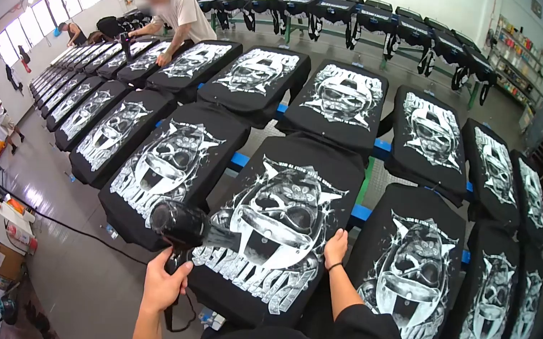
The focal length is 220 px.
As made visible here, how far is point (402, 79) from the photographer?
2.603m

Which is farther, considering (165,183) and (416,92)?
(416,92)

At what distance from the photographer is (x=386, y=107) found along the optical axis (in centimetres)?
251.3

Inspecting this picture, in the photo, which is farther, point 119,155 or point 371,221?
point 119,155

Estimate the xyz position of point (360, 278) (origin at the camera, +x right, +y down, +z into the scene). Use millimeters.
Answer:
(270, 322, 562)

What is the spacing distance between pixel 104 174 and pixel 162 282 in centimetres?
78.4

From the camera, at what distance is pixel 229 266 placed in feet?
1.965

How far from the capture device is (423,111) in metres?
0.943

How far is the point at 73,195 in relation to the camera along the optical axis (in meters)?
1.489

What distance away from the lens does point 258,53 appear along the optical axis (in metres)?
1.294

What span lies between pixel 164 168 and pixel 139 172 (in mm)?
122

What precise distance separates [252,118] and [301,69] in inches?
19.90

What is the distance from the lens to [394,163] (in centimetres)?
80.5

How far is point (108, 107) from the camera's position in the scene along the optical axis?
1.120 metres

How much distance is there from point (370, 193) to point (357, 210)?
0.955 meters

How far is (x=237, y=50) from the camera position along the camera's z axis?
137.3cm

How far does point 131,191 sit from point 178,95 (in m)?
0.632

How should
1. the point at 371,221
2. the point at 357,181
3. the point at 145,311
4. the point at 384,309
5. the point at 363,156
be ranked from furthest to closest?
1. the point at 363,156
2. the point at 357,181
3. the point at 371,221
4. the point at 384,309
5. the point at 145,311

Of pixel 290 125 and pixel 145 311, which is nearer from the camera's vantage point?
pixel 145 311

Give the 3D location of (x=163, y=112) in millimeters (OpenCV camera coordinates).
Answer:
(-555, -296, 1022)

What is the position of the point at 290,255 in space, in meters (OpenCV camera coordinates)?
(0.060, 0.252, 0.614)

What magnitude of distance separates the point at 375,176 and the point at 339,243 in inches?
53.34

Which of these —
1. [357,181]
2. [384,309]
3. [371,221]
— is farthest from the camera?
[357,181]
